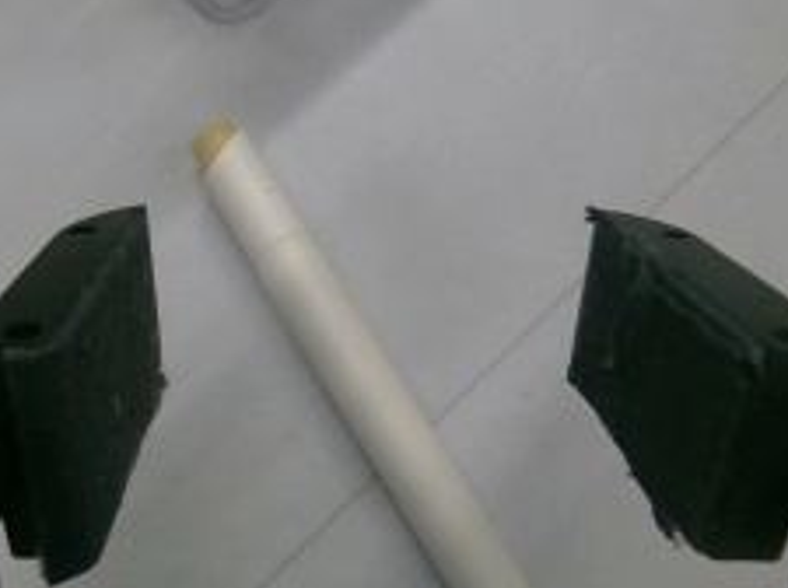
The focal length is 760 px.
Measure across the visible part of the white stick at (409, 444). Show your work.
True size ≈ 1.2 cm
Edge pixels: (377, 465), (433, 430)
Apparent size = √((433 - 377)² + (465 - 430)²) = 66 px
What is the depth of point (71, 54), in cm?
16.1
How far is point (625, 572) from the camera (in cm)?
14.1
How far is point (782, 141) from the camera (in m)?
0.17
